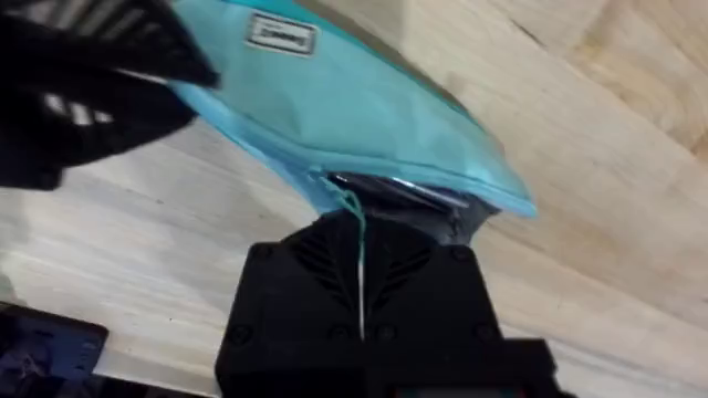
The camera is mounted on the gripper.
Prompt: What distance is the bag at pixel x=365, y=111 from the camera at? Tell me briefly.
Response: The bag at pixel x=365, y=111 has a depth from the camera of 0.201 m.

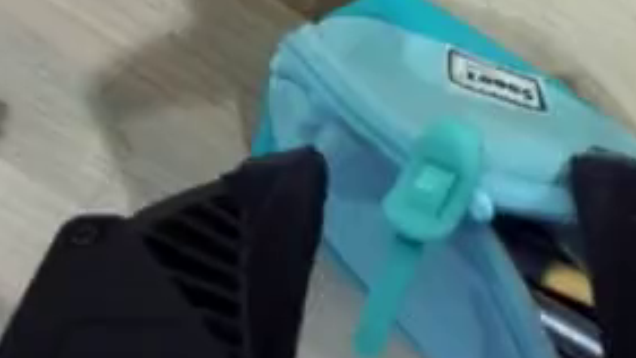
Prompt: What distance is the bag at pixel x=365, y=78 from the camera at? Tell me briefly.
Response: The bag at pixel x=365, y=78 has a depth from the camera of 0.228 m.

